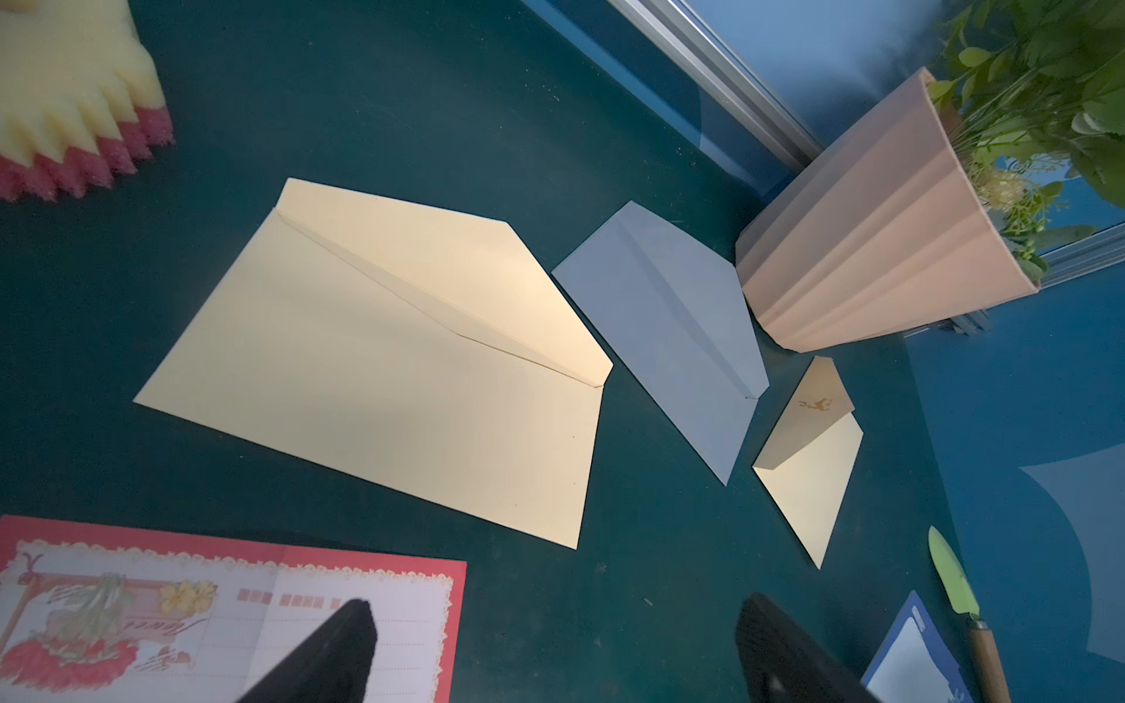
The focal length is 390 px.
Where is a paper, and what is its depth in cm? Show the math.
Position in the image: (654, 289)
Edges: (604, 223), (754, 407)
Apparent size = √((754 - 604)² + (407 - 223)²) = 237 px
True size ≈ 21.2 cm
Distance = focal length × true size / apparent size = 390 × 21.2 / 237 = 34.9 cm
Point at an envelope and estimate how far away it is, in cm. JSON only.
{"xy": [814, 408], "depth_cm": 39.3}
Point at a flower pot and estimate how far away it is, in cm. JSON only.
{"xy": [873, 252], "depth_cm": 31.3}
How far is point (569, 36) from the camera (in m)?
0.39
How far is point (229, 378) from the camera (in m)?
0.17
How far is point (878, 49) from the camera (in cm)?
37.0
